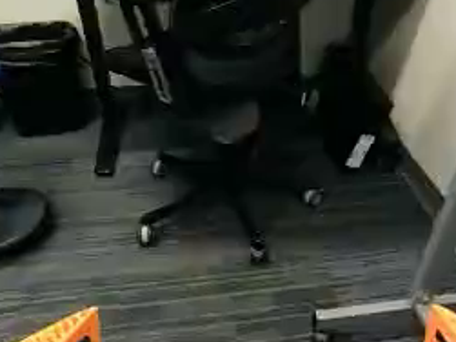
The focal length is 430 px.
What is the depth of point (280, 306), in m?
1.226
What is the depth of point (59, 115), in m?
1.871
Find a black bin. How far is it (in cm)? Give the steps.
Position in the image: (40, 82)
Endpoints: (25, 25), (45, 134)
Apparent size = sqrt((45 - 25)^2 + (134 - 25)^2) = 111 px
Physical size: about 44.5 cm
Distance = focal length * physical size / apparent size = 430 * 44.5 / 111 = 172.4 cm
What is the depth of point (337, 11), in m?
1.907
